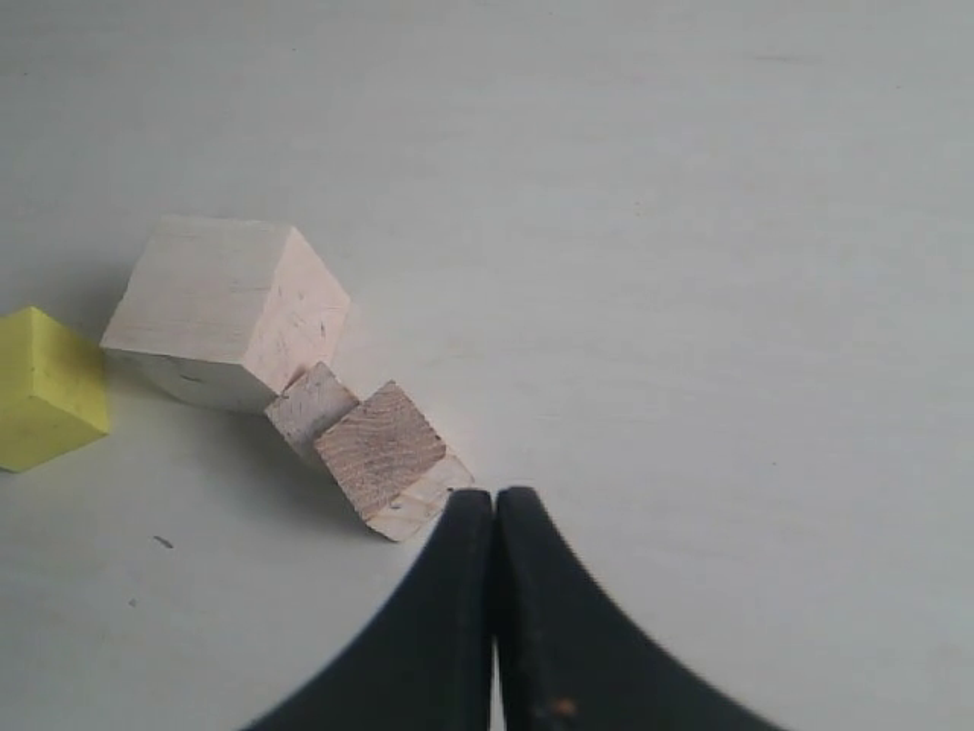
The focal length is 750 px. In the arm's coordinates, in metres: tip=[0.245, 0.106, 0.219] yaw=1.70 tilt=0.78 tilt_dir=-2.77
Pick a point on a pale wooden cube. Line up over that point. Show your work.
Pale wooden cube: at (232, 308)
Going straight down, the gripper lands at: (603, 616)
Offset right in the image ≈ -0.164 m
Offset up in the image ≈ 0.136 m
Image right, in the arm's axes = (cos(yaw), sin(yaw)) = (cos(1.70), sin(1.70)) = (-0.129, 0.992)
Image up, in the arm's axes = (-sin(yaw), cos(yaw)) = (-0.992, -0.129)
Move = offset right × image right + offset up × image up = -0.164 × (-0.129, 0.992) + 0.136 × (-0.992, -0.129) = (-0.114, -0.180) m
New position = tip + move = (0.245, 0.106) + (-0.114, -0.180) = (0.131, -0.074) m
Distance to move = √((-0.114)² + (-0.180)²) = 0.213 m
Lined up before the move (within 0.02 m)? 0.213 ≥ 0.02, so no
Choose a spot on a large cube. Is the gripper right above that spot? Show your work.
Large cube: at (52, 372)
Going straight down, the gripper lands at: (603, 616)
Offset right in the image ≈ -0.286 m
Offset up in the image ≈ 0.124 m
Image right, in the arm's axes = (cos(yaw), sin(yaw)) = (cos(1.70), sin(1.70)) = (-0.129, 0.992)
Image up, in the arm's axes = (-sin(yaw), cos(yaw)) = (-0.992, -0.129)
Move = offset right × image right + offset up × image up = -0.286 × (-0.129, 0.992) + 0.124 × (-0.992, -0.129) = (-0.086, -0.300) m
New position = tip + move = (0.245, 0.106) + (-0.086, -0.300) = (0.159, -0.194) m
Distance to move = √((-0.086)² + (-0.300)²) = 0.312 m
Lined up (within 0.02 m)? 0.312 ≥ 0.02, so no
